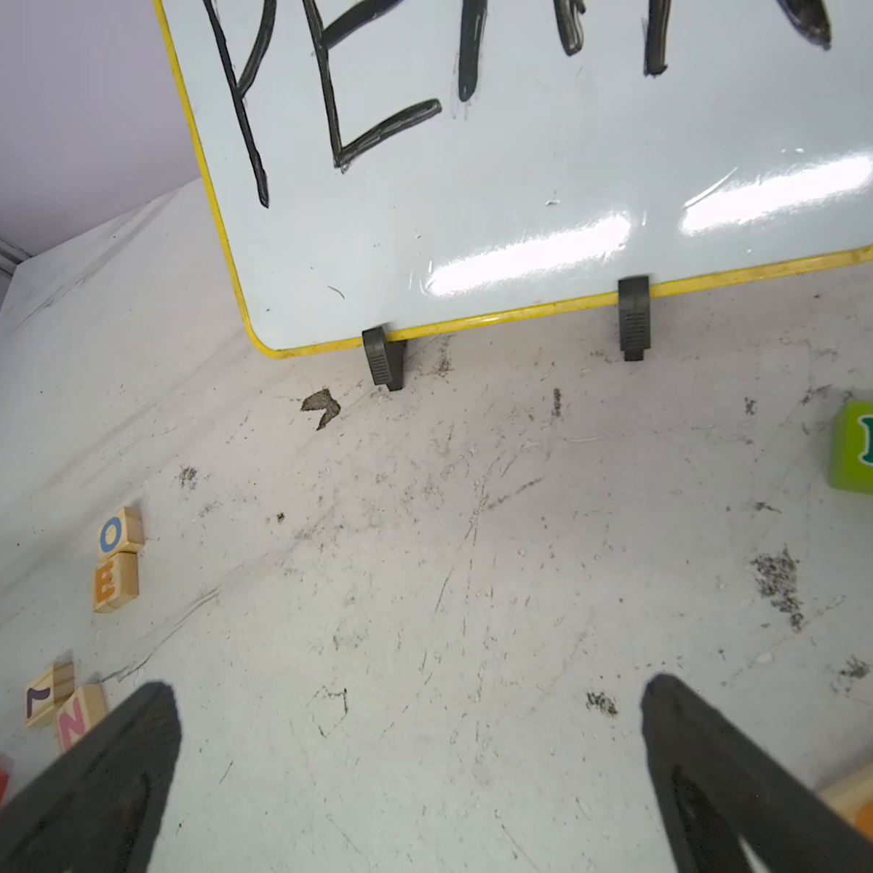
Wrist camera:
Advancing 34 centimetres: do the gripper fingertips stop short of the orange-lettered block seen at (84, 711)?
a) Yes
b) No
b
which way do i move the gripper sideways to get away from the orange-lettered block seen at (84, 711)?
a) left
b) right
b
